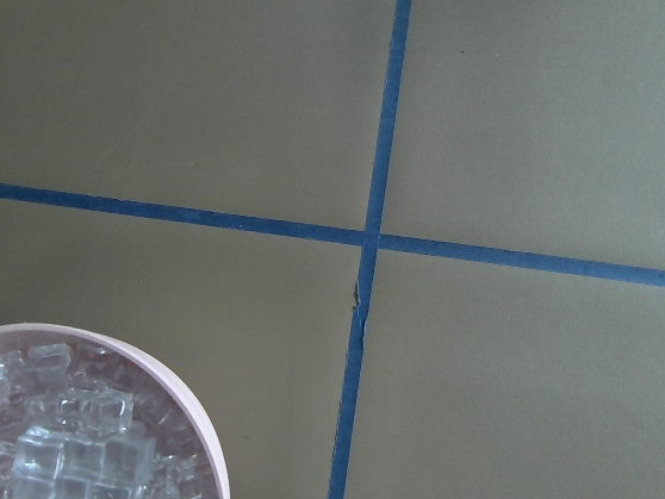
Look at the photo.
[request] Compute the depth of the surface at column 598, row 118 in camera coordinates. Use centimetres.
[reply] Somewhere near 36.4cm.
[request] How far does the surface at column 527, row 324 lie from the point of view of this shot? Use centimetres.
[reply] It's about 36.1cm away.
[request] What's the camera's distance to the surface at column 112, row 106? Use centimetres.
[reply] The camera is 37.6cm from the surface at column 112, row 106.
